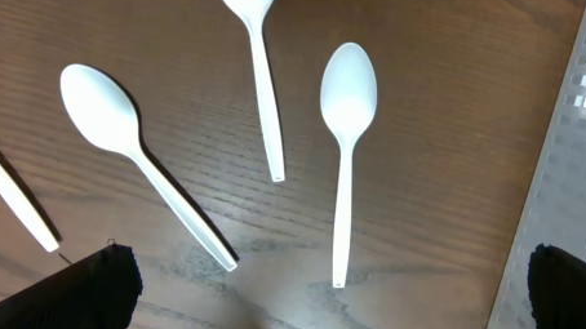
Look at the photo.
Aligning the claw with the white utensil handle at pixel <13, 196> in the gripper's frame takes 8.0 inches left and 3.5 inches down.
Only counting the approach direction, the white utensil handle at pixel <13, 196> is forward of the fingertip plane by 5.8 inches.
